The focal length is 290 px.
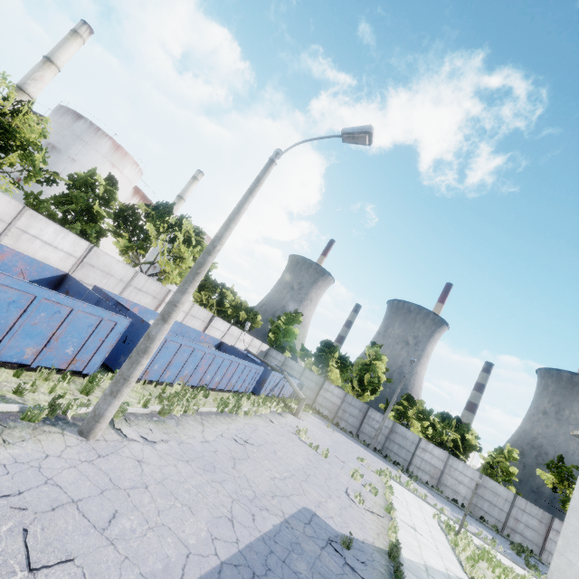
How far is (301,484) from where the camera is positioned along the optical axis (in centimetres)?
1130

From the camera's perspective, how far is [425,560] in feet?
36.4

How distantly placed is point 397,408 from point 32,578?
1424 inches

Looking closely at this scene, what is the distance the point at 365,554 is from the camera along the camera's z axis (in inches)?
346

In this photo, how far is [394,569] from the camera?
877 centimetres

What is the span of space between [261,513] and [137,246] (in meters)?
19.6

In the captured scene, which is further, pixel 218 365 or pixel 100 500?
pixel 218 365

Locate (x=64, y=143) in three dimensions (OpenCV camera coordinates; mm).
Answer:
(-29437, -19131, 37906)

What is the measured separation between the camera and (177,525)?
5805mm

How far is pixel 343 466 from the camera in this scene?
17.5 m

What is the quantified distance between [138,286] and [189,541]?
15149 mm

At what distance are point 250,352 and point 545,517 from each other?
1189 inches

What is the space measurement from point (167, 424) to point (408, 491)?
65.4ft

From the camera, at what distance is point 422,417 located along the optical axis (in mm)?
33344

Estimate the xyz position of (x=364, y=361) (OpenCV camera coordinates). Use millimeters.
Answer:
(9225, 8889, 35781)

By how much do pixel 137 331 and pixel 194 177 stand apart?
50.8 meters

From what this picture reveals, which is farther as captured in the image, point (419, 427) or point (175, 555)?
point (419, 427)

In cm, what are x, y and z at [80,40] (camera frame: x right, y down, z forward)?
(-2507, -2984, 3466)

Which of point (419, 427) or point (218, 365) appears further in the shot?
point (419, 427)

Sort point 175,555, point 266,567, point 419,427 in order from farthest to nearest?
point 419,427, point 266,567, point 175,555

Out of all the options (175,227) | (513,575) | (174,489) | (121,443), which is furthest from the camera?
(175,227)

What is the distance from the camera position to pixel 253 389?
22734mm

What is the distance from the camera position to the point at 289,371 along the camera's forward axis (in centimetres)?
3691
